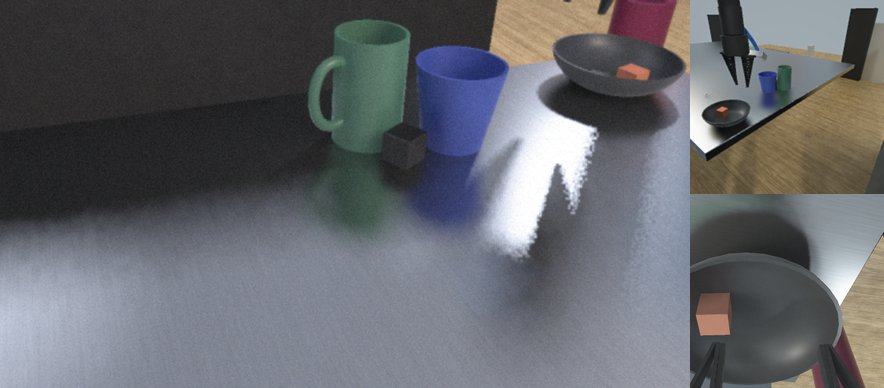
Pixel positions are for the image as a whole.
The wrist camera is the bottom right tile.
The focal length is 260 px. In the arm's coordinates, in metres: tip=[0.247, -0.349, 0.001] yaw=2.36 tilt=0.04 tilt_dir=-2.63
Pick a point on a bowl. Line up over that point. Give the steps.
Bowl: pixel (761, 317)
Where the gripper would land: (765, 258)
Offset right in the image ≈ 0.001 m
Offset up in the image ≈ -0.083 m
Image right, in the arm's axes = (cos(yaw), sin(yaw)) = (cos(2.36), sin(2.36)) = (-0.710, 0.704)
Image up, in the arm's axes = (-sin(yaw), cos(yaw)) = (-0.704, -0.710)
Move = offset right * image right + offset up * image up = 0.001 * (-0.710, 0.704) + (-0.083) * (-0.704, -0.710) = (0.058, 0.060) m
Target = tip + move = (0.247, -0.349) + (0.058, 0.060) = (0.305, -0.289) m
Length of the move = sqrt(0.058^2 + 0.060^2) = 0.083 m
Lined up before moving (within 0.02 m)? 0.083 >= 0.02, so no
